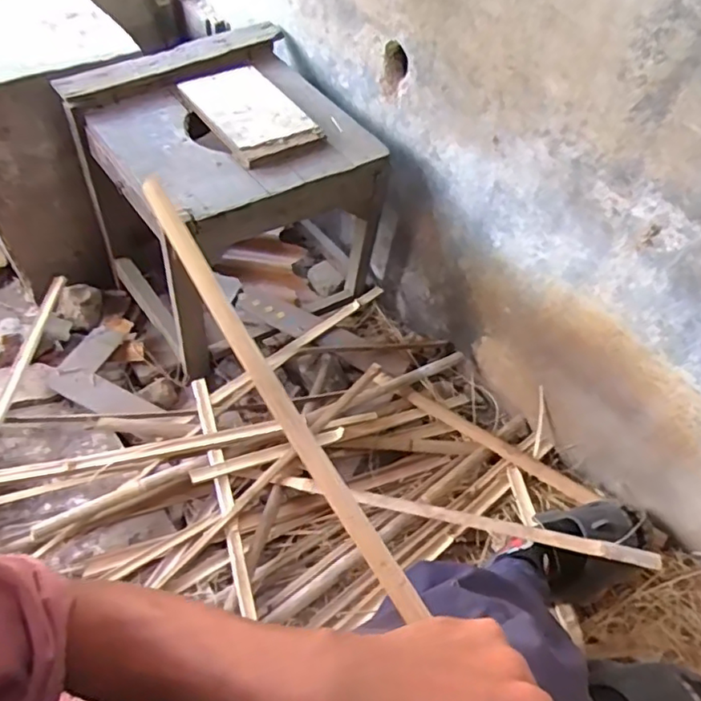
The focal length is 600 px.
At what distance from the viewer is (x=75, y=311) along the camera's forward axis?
49.40 inches

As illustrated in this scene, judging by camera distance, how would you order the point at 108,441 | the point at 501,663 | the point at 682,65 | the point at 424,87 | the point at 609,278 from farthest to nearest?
the point at 108,441, the point at 424,87, the point at 609,278, the point at 682,65, the point at 501,663

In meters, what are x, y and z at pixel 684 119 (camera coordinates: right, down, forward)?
(0.385, -0.266, 0.687)

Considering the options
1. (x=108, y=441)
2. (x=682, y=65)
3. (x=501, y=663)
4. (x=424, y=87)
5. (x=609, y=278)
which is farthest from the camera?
(x=108, y=441)

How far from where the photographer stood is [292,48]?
1.23 m

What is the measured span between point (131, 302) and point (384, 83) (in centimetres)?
70.0

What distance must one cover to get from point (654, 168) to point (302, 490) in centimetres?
70.3

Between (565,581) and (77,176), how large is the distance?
3.629 ft

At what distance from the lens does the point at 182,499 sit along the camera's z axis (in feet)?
3.35

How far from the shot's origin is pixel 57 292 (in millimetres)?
1258

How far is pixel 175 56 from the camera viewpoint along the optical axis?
3.692 feet

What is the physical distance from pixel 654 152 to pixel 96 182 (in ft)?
3.12

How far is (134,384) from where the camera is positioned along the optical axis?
1196mm

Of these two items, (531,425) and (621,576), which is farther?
(531,425)

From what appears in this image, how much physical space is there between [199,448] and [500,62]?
2.517 feet

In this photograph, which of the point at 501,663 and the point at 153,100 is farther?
the point at 153,100

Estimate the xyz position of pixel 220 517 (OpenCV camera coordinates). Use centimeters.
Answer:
(-21.2, 27.2, 97.0)

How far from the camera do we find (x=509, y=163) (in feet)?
3.01

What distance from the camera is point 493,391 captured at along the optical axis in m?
1.21

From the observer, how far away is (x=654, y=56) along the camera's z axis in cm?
67.7

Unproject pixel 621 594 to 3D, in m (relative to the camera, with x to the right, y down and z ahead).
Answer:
(0.422, 0.381, 0.929)

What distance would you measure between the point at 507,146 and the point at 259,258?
0.68m
